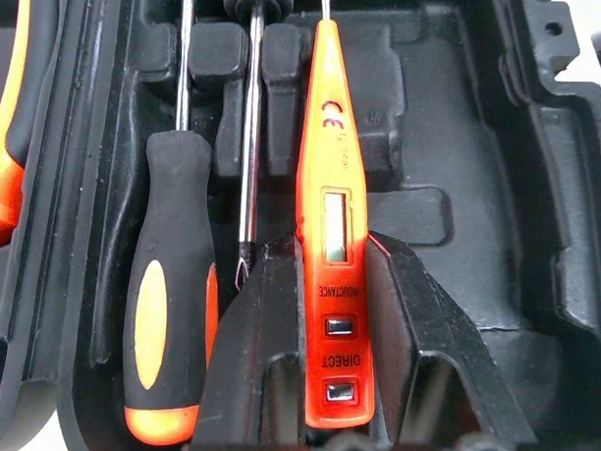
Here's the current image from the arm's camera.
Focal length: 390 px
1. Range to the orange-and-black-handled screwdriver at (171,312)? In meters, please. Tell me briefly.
The estimated depth of the orange-and-black-handled screwdriver at (171,312) from the camera is 0.095 meters.
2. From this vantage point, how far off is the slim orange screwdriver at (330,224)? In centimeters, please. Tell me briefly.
The slim orange screwdriver at (330,224) appears at a camera distance of 9.2 centimeters.
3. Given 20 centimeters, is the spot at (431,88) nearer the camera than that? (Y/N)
Y
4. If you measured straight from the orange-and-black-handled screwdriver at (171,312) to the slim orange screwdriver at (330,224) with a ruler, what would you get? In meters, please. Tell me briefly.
The orange-and-black-handled screwdriver at (171,312) and the slim orange screwdriver at (330,224) are 0.045 meters apart.
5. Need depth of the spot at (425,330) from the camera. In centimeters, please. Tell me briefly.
From where the picture was taken, the spot at (425,330) is about 6.2 centimeters away.
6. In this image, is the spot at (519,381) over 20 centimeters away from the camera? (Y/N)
N
